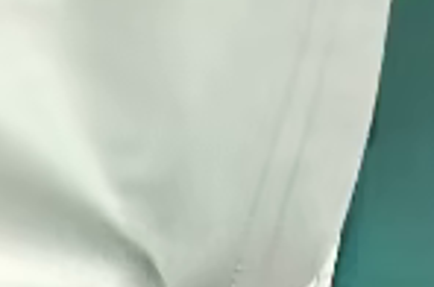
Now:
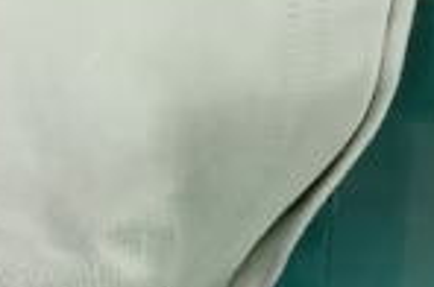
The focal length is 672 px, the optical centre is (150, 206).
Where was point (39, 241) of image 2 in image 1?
out of view
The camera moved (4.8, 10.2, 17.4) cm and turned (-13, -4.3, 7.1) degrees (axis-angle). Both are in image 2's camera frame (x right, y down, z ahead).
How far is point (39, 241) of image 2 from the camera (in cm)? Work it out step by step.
Match in image 1: out of view, so can't triangulate
Depth by eye ≈ 20.6 cm
